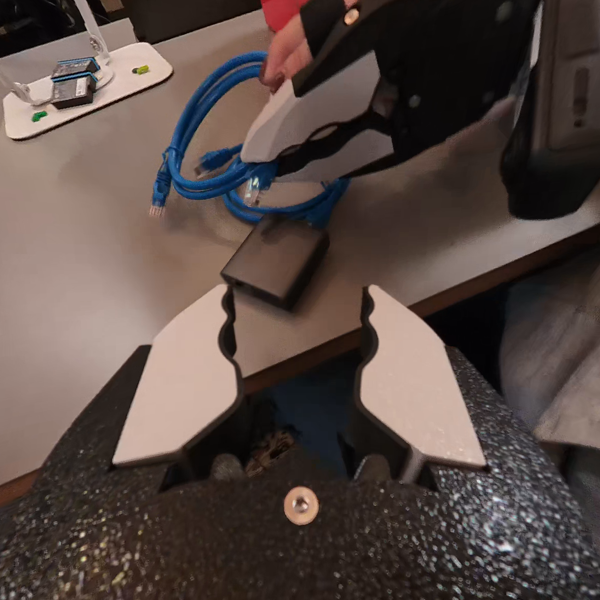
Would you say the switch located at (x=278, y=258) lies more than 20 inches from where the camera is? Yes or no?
no
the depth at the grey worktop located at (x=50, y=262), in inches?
9.5 inches
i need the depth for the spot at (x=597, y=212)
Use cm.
19.5 centimetres
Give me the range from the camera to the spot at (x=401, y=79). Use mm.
145 millimetres
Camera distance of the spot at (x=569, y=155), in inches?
3.8 inches
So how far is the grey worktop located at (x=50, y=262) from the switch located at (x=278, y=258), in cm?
20.4 centimetres
